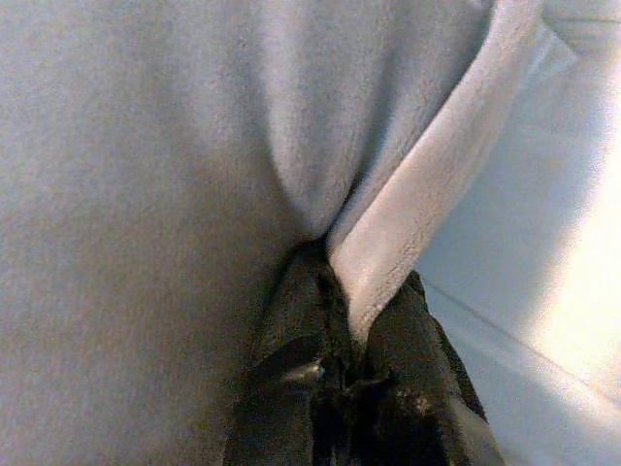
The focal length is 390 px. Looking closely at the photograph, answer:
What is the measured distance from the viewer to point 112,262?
0.066 metres

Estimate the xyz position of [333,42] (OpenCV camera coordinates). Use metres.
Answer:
(0.004, -0.033, 0.069)

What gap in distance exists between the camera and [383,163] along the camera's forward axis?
7.5 cm

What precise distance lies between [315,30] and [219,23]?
17mm

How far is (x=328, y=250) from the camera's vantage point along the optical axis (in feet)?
0.261

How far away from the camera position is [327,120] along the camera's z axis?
0.074 meters

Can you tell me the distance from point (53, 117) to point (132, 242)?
24mm

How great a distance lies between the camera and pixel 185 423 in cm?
7.6

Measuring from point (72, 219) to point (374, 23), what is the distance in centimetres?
6.1

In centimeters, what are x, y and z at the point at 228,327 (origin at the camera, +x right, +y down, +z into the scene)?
(-1.7, 2.0, 8.0)

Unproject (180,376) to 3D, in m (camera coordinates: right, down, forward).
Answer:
(-0.025, 0.028, 0.075)

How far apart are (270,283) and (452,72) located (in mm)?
55

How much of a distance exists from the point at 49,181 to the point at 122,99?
0.018m

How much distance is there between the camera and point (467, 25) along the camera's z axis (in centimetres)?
7.1

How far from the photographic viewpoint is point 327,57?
70mm

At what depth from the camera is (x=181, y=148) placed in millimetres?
70

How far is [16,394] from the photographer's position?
62 millimetres
